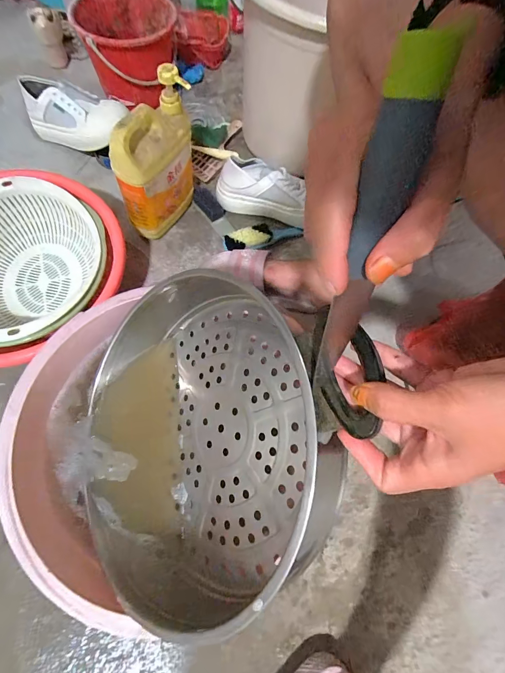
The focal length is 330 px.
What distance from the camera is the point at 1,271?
1.714 ft

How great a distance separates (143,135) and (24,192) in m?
0.221

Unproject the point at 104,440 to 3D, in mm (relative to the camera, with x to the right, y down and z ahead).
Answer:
(-192, 134, 421)

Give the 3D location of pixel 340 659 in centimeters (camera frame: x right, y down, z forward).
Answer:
(10.7, 40.0, 43.1)

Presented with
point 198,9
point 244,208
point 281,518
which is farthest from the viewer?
point 198,9

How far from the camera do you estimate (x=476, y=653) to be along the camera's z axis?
0.468m

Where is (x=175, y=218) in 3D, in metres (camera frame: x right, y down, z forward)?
(-0.151, -0.228, 0.626)

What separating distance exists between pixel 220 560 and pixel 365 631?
9.97 inches

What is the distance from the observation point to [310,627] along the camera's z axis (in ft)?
1.472

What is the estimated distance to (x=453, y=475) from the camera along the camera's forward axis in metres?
0.193

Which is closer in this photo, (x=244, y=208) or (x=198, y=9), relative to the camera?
(x=244, y=208)

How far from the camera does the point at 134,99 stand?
700mm

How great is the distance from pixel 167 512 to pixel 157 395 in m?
0.148

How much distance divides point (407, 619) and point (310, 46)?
2.627 ft

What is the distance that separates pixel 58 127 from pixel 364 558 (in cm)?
92.3

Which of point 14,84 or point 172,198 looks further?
point 14,84

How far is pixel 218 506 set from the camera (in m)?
0.374

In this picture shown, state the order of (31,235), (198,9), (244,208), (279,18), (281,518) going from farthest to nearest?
(198,9) > (244,208) > (31,235) > (279,18) > (281,518)

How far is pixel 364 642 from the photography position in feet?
1.473

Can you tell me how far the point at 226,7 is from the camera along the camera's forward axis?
2.688ft

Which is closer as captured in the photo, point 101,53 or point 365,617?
point 365,617

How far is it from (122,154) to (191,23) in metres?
0.658

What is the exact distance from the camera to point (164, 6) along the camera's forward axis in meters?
0.669
